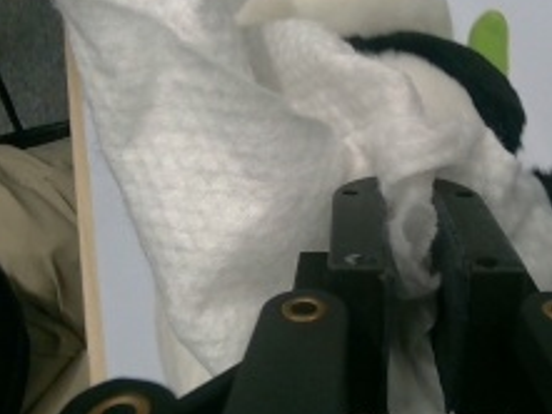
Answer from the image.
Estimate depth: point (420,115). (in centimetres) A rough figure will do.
Approximately 11 centimetres.
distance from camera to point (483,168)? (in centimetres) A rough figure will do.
Approximately 11 centimetres.
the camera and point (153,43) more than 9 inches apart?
No.
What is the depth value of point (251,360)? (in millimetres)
Approximately 62 millimetres.
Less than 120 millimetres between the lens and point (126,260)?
No.
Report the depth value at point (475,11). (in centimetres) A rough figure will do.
Approximately 31 centimetres.
